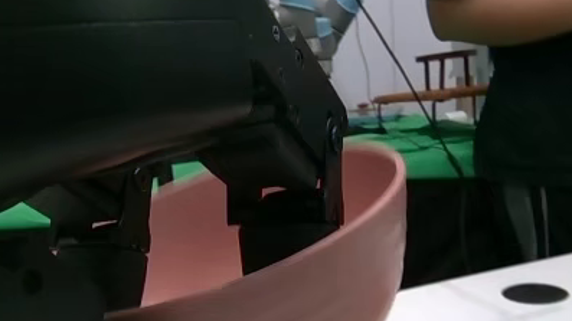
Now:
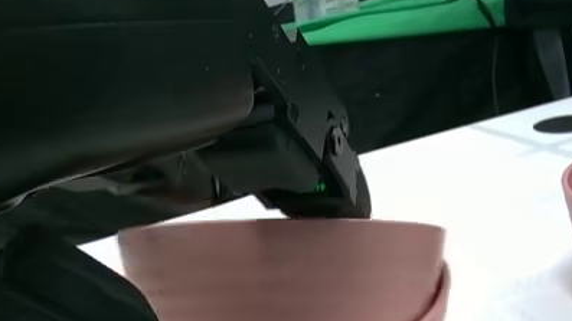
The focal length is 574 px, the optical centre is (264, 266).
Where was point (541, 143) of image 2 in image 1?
[509, 313]
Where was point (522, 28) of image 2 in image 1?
[490, 181]
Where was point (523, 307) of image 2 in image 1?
out of view
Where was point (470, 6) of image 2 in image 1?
[440, 157]
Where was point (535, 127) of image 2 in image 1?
[503, 293]
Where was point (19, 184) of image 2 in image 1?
on the gripper
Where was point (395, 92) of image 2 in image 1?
hidden
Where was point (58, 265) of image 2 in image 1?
on the gripper
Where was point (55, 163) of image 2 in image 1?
on the gripper
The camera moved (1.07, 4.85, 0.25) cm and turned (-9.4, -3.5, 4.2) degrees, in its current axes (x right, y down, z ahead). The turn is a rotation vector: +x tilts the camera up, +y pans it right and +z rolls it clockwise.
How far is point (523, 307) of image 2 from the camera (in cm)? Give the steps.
Same point in image 1: out of view, so can't triangulate
Depth ≈ 27.7 cm
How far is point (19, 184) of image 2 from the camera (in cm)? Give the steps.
Same point in image 1: it moves with the camera, so can't triangulate
Depth ≈ 6.7 cm
